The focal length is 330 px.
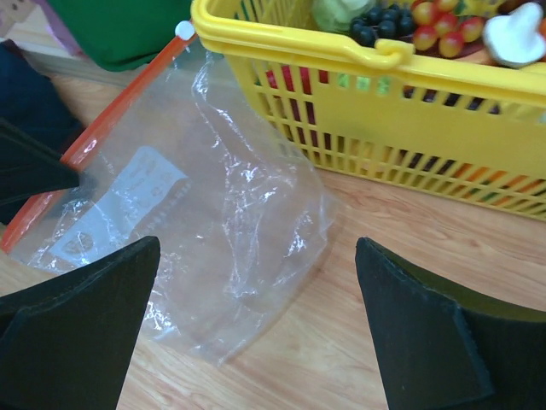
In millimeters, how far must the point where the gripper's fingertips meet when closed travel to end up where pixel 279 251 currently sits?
264

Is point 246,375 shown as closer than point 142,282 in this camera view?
No

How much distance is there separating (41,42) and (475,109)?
2.339ft

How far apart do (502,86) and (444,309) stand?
179 mm

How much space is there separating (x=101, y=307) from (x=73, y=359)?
0.65 inches

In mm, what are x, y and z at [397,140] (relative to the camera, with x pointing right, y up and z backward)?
(119, 58, -311)

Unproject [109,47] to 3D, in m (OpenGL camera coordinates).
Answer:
(-0.213, 0.205, -0.435)

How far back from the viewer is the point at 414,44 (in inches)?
14.60

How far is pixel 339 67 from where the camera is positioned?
224 mm

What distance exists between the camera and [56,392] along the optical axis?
0.262 ft

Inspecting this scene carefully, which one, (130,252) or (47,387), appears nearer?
(47,387)

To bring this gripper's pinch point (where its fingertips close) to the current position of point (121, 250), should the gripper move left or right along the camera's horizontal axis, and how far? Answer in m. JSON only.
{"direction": "left", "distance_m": 0.049}

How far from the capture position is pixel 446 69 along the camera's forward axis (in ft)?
0.659

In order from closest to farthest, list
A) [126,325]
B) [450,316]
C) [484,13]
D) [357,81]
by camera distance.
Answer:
[450,316], [126,325], [357,81], [484,13]

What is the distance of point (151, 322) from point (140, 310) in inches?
11.77

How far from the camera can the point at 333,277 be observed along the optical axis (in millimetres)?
392

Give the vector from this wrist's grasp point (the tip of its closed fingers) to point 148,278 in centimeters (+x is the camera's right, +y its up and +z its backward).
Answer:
(-4.5, -1.2, 1.0)

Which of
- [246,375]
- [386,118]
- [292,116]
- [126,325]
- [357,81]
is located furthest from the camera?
[246,375]

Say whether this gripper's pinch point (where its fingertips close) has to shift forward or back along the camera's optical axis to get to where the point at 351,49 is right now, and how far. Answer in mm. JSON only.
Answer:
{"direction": "forward", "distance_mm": 57}

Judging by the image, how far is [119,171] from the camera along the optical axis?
306mm

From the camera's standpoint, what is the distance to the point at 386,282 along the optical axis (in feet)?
0.369

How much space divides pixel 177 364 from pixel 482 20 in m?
0.511

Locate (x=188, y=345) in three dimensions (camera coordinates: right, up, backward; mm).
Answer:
(-94, -164, -381)

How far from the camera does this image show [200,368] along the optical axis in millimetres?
370

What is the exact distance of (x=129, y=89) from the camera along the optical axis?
0.937ft

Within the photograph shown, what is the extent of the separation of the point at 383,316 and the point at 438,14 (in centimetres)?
37.5

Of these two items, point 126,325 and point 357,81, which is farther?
point 357,81
